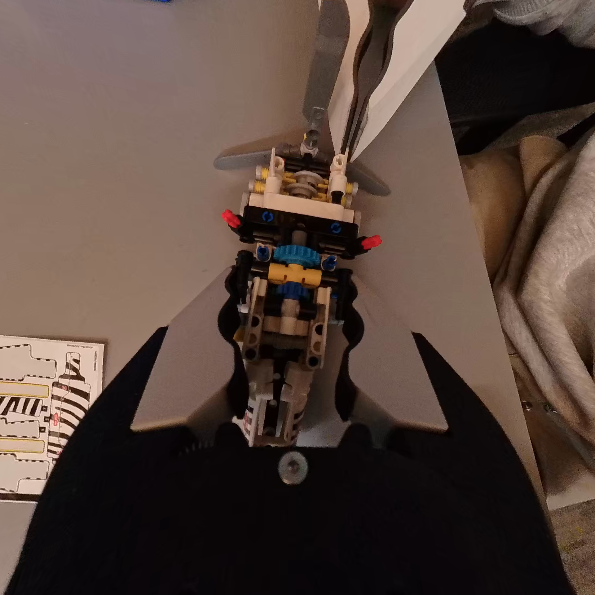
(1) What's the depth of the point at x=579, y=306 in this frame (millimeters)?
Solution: 201 mm
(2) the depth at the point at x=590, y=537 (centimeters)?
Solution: 95.4 cm
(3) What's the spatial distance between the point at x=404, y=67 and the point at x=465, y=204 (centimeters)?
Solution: 11.0 cm
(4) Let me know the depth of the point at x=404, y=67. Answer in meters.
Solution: 0.107 m
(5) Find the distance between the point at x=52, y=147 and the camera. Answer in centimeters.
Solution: 16.2 cm
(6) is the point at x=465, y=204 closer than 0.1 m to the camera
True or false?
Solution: false
